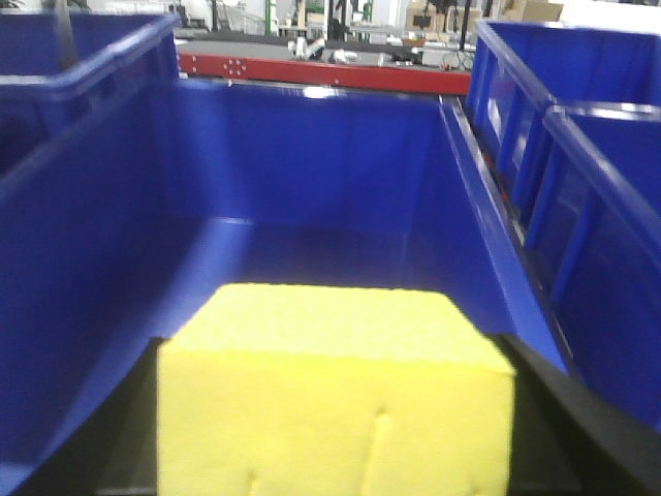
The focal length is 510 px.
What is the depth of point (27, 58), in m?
0.794
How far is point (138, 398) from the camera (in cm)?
8.8
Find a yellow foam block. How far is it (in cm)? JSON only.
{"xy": [300, 390], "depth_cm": 7.2}
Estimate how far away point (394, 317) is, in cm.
9.1
